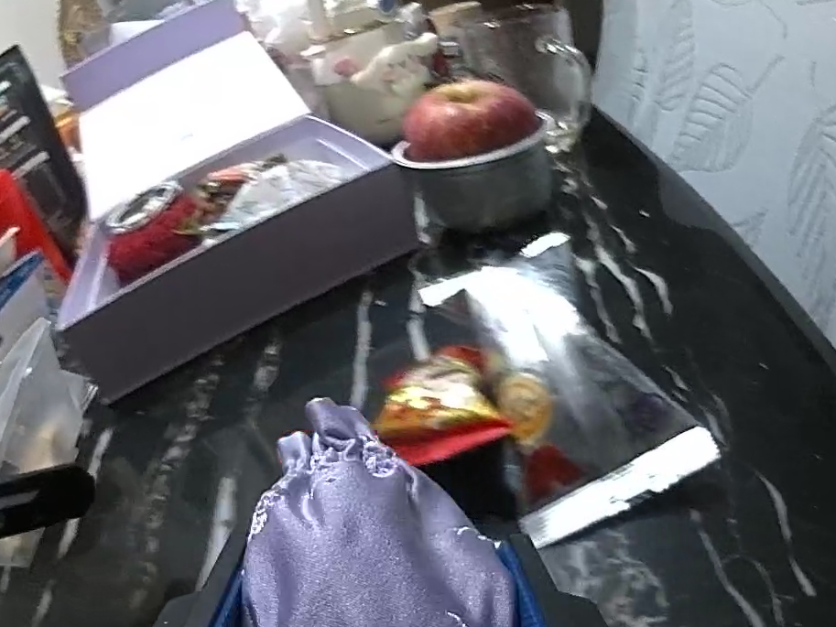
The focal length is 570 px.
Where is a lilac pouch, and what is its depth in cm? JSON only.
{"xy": [379, 608], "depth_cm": 9.2}
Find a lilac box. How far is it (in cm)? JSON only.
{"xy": [129, 335], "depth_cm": 30.1}
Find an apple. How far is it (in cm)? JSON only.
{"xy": [461, 120], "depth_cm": 26.8}
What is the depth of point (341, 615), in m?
0.092
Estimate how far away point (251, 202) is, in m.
0.367
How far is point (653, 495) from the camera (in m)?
0.169
